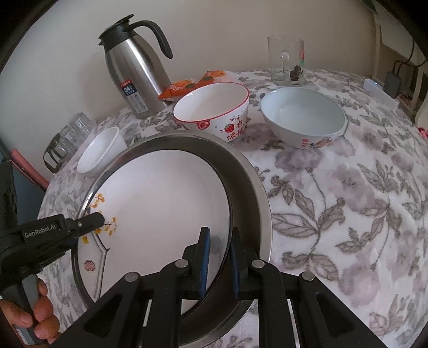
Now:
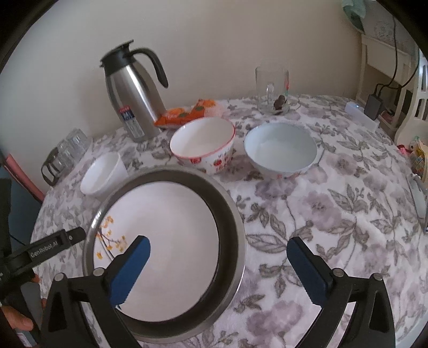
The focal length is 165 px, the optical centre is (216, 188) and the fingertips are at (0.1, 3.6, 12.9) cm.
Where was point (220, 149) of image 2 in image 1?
[232, 111]
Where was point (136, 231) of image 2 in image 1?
[130, 211]
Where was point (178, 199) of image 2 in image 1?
[182, 169]
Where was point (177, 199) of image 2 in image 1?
[182, 169]
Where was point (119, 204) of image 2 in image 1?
[113, 179]
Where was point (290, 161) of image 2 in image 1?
[316, 126]
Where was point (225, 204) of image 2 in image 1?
[243, 172]
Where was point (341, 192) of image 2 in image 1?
[371, 168]
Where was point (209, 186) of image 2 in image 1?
[221, 151]
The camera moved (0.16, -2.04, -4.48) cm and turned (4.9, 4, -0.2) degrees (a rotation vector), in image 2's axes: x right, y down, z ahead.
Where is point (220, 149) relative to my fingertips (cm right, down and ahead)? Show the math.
Match in image 1: (232, 111)
Lens distortion: too large to triangulate
Depth ~ 23.2 cm
Right of the camera ~ 0.5 cm
Down from the camera ~ -5.7 cm
Offset = (right, down, depth) - fingertips = (0.5, -5.7, 23.2) - (0.1, 3.6, 12.9) = (0.4, -9.3, 10.3) cm
Between the fingers? no
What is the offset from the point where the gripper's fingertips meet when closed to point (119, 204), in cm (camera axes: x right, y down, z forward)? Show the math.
Match in image 1: (113, 179)
Lens distortion: large, but it mostly cancels out here
Corrected for the turn = (113, 179) rotated by (-4.9, -4, 0.2) degrees = (96, 193)
Disparity in x = 96 - 119 = -23 px
Pixels from centre = 96 - 216 = -120 px
Depth = (focal length * move right - pixels from centre * move ahead) / disparity = (165 * 0.16 - (-120) * (-4.48)) / (-23) = (26.4 - 537.6) / (-23) = -511.2 / (-23) = 22.2 cm
Right of the camera ~ -15.0 cm
Down from the camera ~ 2.4 cm
Offset = (right, down, depth) - fingertips = (-15.0, 2.4, 22.2) - (0.1, 3.6, 12.9) = (-15.1, -1.2, 9.3) cm
Between the fingers? no
